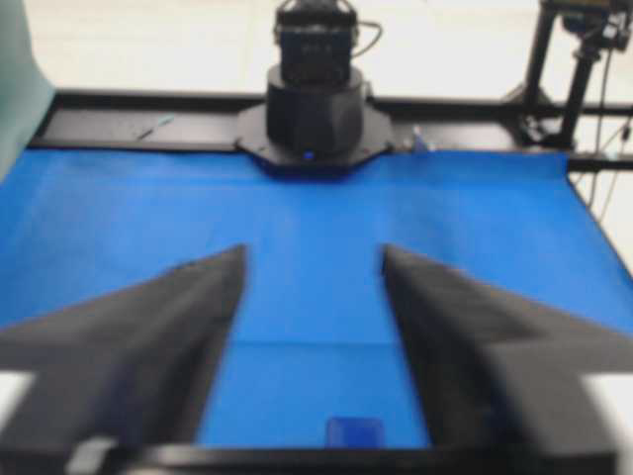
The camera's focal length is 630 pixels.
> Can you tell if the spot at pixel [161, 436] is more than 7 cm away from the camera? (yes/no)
Yes
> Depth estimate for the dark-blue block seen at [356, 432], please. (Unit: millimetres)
About 394 mm
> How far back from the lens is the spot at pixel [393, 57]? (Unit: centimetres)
About 267.4 cm
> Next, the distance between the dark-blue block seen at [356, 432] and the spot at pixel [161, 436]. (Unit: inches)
About 11.4 in
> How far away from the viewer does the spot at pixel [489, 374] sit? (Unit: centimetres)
About 9.0 cm
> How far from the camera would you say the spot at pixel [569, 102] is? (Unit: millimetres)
About 835 mm
